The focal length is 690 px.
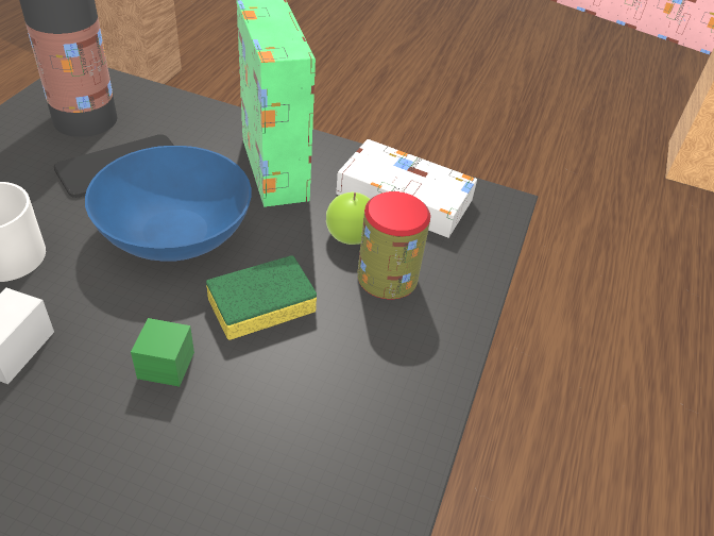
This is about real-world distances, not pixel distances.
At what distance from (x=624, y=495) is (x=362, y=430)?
877mm

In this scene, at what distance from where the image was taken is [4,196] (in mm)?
809

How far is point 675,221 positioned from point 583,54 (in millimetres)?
957

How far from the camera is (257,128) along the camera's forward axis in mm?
865

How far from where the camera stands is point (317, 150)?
1.017 m

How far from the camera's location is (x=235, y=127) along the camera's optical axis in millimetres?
1041

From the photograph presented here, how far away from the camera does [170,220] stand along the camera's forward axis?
34.67 inches

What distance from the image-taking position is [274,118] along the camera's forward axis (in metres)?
0.826

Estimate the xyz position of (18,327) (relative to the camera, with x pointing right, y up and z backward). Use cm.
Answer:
(-33.0, -5.8, -68.8)

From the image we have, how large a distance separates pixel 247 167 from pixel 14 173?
301mm

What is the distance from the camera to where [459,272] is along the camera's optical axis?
0.862 m

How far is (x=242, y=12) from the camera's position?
33.43 inches

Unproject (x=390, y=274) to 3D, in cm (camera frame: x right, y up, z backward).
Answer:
(3.8, -0.8, -78.6)

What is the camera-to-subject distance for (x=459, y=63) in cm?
249.5

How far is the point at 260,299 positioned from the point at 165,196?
234mm

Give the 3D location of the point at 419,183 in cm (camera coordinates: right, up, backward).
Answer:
(8.3, 11.2, -91.8)

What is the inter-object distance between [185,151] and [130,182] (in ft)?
0.258
